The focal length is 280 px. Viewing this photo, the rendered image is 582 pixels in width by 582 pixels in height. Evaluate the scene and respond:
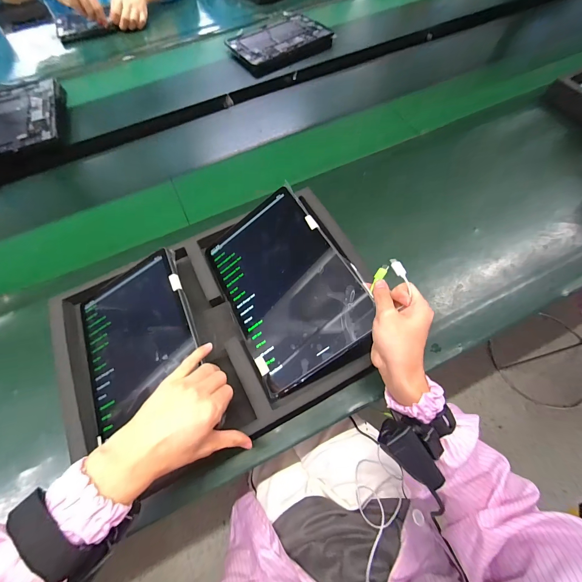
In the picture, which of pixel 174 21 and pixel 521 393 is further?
pixel 521 393

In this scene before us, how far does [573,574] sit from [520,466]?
3.383 feet

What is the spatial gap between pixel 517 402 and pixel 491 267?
35.35 inches

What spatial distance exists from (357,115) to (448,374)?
0.900m

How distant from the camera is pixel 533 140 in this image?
573 millimetres

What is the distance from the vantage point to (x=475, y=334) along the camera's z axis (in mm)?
412

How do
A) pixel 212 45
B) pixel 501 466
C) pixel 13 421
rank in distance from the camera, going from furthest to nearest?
pixel 212 45, pixel 13 421, pixel 501 466

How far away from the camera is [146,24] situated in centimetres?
85.8

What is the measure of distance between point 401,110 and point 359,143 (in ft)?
0.558

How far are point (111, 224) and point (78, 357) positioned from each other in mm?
247

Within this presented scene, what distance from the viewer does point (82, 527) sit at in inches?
8.08

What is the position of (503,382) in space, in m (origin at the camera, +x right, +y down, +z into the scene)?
(0.788, 0.340, 1.040)

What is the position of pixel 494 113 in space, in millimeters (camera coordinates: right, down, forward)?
(412, -358, 566)

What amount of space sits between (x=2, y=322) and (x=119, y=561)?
888 mm

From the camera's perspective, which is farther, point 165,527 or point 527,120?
point 165,527

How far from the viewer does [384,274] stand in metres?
0.347

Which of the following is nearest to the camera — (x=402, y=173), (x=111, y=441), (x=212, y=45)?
(x=111, y=441)

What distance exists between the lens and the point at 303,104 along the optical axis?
63.7 centimetres

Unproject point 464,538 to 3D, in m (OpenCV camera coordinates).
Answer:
(0.182, 0.259, 0.294)

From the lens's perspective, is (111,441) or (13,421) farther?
(13,421)

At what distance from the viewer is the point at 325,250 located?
0.368m

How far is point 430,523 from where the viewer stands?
0.419 m

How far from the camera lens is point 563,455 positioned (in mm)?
933
